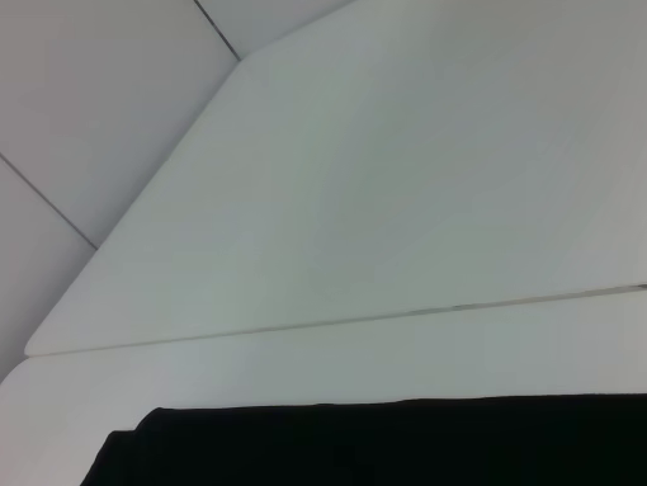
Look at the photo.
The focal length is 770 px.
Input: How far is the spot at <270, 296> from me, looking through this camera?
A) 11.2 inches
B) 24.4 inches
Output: B) 24.4 inches
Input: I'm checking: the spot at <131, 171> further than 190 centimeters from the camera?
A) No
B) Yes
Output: A) No
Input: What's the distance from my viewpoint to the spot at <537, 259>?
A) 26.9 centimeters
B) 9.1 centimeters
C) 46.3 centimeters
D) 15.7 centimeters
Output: C) 46.3 centimeters
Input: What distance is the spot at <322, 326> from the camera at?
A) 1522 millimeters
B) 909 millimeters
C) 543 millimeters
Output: C) 543 millimeters
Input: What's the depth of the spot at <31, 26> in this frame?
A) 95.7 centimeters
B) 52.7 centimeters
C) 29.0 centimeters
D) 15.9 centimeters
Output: A) 95.7 centimeters
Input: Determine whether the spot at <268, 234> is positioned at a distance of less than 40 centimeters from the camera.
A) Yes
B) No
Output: B) No
